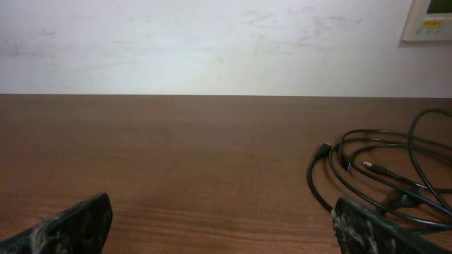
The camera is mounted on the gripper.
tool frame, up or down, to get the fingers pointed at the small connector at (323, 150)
Down
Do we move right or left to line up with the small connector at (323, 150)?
Right
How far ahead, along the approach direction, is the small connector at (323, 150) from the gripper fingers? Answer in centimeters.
About 27 centimeters
